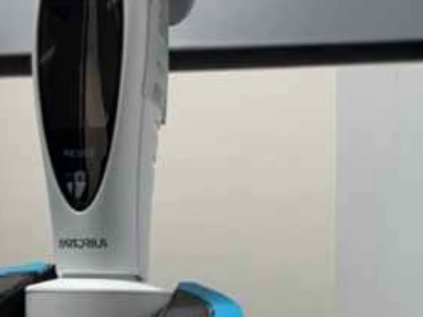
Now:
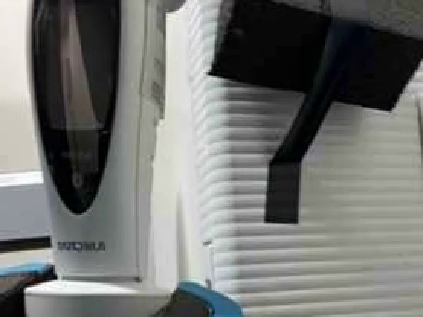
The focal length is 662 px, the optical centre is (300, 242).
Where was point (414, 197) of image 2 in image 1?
out of view
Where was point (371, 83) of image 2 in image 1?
out of view
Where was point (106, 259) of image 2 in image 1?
moved
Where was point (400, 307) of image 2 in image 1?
out of view
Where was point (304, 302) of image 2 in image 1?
out of view
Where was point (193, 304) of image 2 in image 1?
on the gripper
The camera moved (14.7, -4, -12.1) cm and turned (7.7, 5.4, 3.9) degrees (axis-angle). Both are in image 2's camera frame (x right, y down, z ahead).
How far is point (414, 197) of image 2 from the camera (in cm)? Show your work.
In image 1: out of view, so can't triangulate
Depth ≈ 37.4 cm
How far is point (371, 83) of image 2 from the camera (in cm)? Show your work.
In image 1: out of view, so can't triangulate
Depth ≈ 34.0 cm
